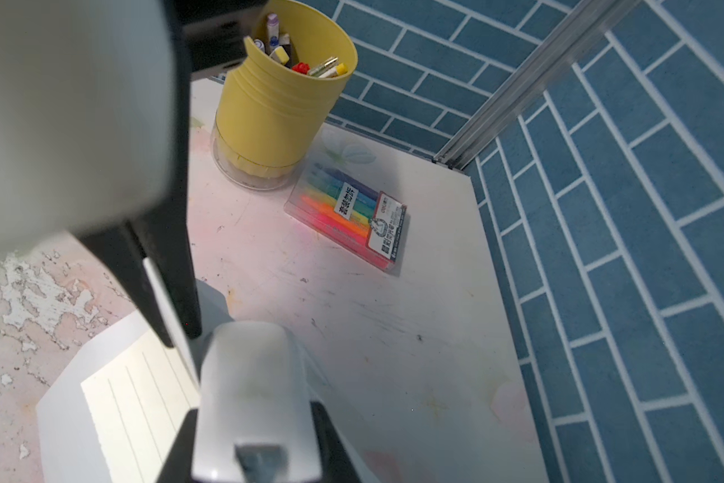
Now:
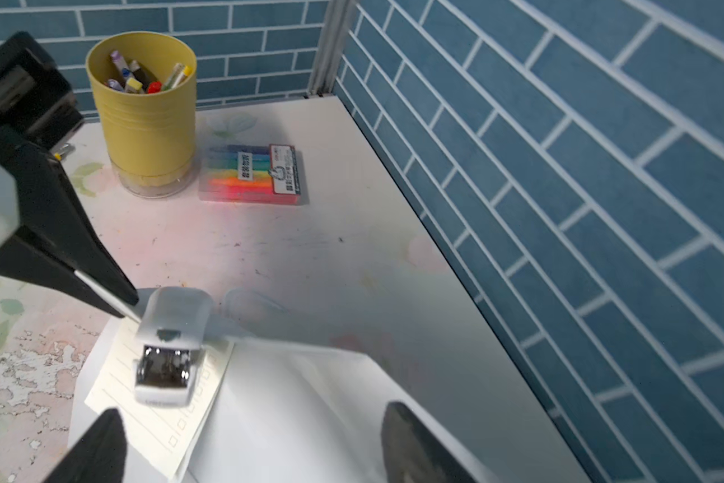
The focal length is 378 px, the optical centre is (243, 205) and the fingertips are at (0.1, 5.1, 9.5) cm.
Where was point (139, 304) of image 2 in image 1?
[199, 339]
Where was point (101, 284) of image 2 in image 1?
[167, 290]
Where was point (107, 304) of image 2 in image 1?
[162, 322]
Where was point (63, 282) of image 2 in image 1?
[124, 267]
